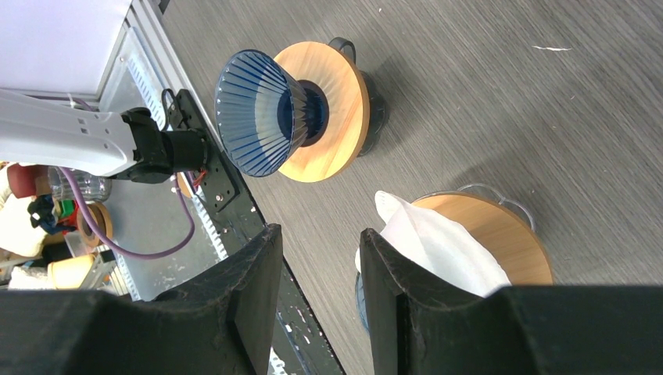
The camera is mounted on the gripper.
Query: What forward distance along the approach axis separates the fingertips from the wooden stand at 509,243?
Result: 0.030 m
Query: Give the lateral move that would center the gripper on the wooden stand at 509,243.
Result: right by 0.119 m
